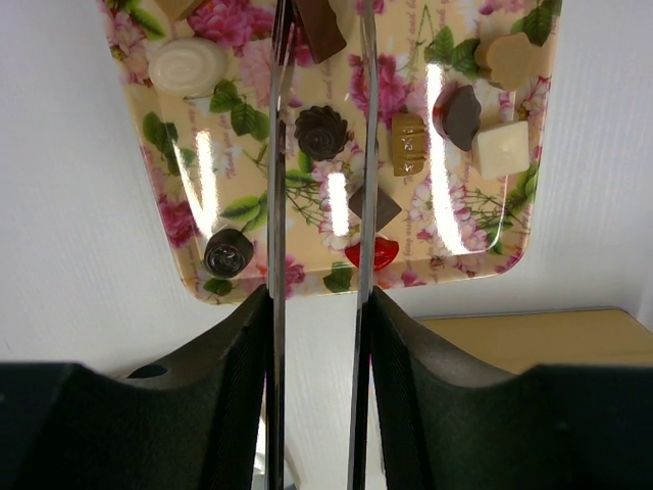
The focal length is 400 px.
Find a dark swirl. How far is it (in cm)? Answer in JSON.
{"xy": [320, 128], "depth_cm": 20.2}
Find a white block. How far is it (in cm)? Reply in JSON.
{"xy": [500, 148], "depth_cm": 21.2}
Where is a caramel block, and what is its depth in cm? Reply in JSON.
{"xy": [409, 128], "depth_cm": 20.1}
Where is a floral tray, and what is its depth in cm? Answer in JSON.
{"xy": [461, 227], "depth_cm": 25.0}
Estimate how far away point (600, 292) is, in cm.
27.9
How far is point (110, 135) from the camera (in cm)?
21.8
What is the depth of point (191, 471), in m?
0.061
